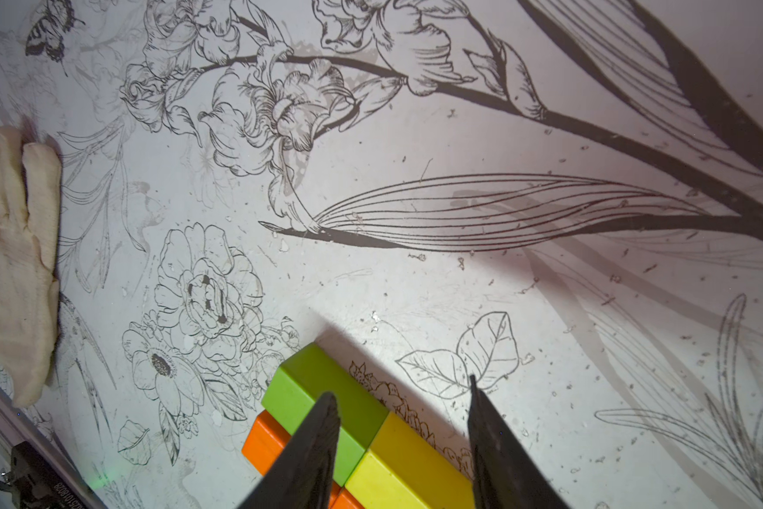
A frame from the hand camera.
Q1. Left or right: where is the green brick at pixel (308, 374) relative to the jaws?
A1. Left!

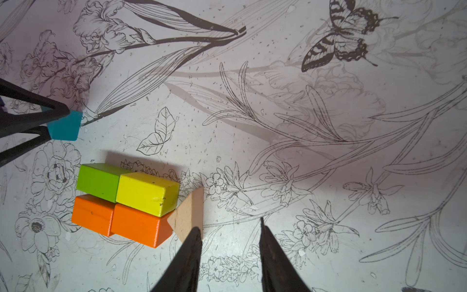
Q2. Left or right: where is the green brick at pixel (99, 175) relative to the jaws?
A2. Left!

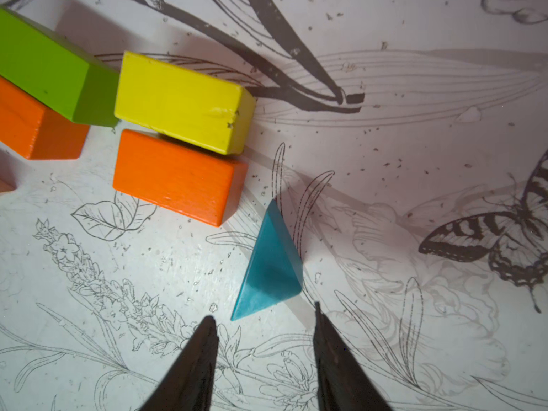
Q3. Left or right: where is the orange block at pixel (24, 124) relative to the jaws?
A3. Left!

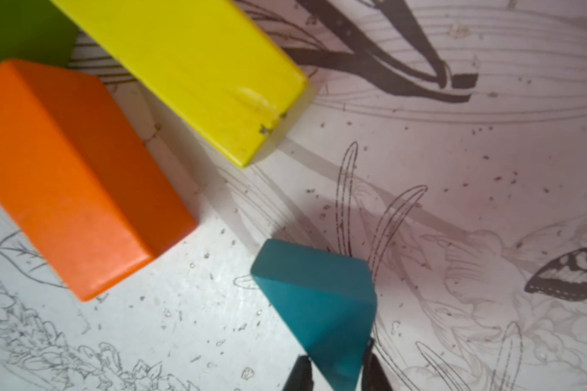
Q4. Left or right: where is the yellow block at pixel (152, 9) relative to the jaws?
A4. Left!

